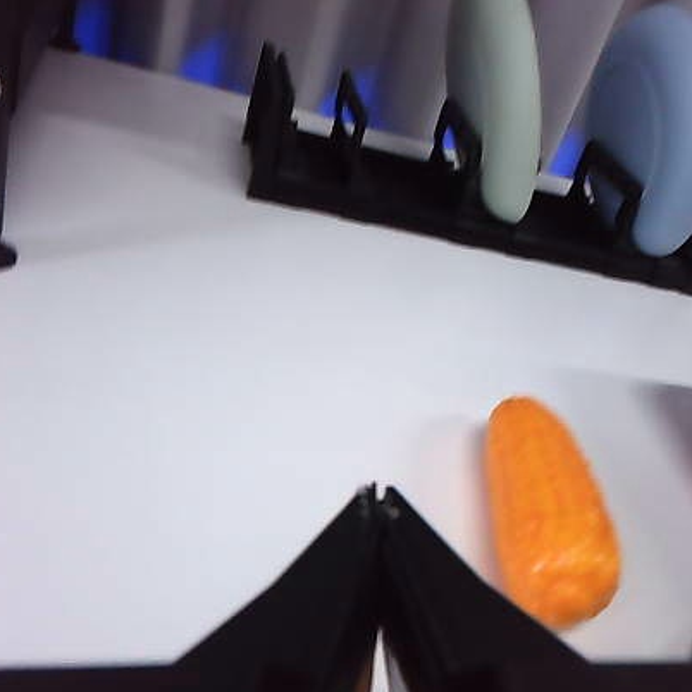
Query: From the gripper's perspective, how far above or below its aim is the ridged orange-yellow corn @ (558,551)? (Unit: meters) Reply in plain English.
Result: Target offset 0.105 metres down.
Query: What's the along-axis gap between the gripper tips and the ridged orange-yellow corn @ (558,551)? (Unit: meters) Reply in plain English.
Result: It's 0.142 metres.
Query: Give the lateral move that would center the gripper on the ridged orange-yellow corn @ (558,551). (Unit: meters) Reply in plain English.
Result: Something like 0.070 metres to the right.
